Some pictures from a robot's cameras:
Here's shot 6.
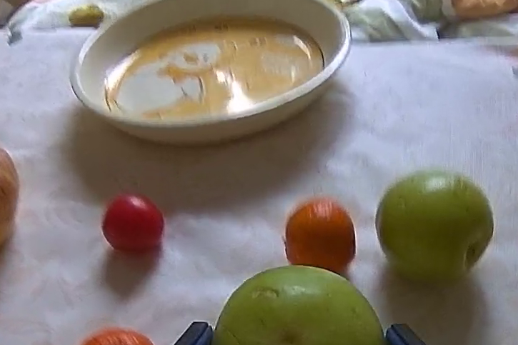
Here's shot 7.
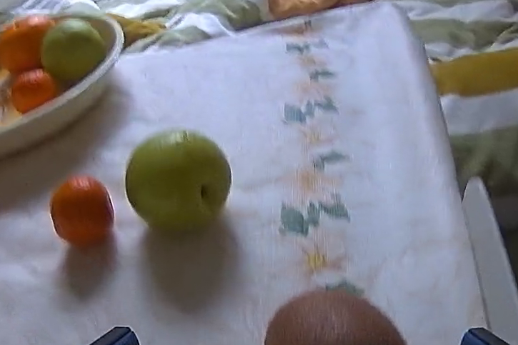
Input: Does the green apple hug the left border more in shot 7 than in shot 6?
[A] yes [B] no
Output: A
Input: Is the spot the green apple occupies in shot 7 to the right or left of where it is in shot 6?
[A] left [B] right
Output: A
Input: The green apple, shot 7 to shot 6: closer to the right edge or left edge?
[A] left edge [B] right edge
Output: B
